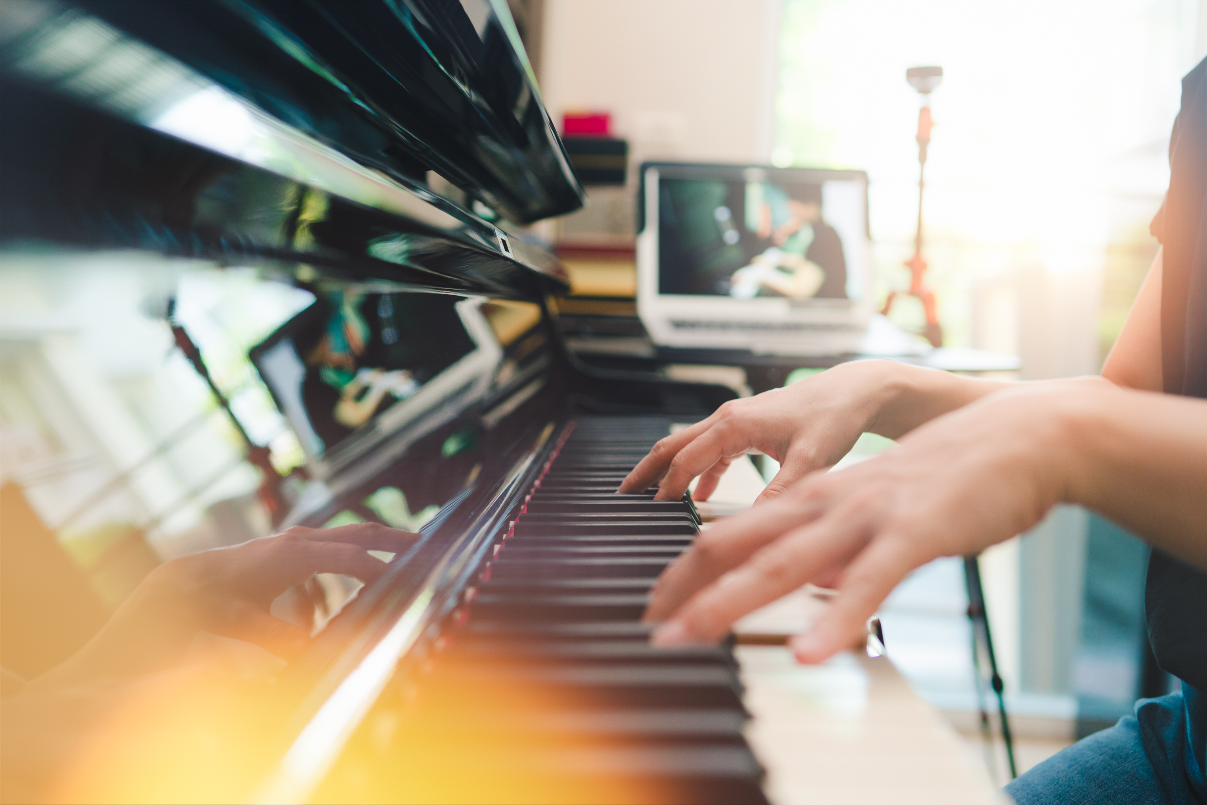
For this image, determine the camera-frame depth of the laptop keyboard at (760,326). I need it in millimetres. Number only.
966
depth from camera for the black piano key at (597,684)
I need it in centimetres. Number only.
27.2
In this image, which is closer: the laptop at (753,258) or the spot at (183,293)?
spot at (183,293)
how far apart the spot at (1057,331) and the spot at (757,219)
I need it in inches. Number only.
19.3
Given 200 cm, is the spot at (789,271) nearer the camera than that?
Yep.
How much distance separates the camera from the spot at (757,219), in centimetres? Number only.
105.6
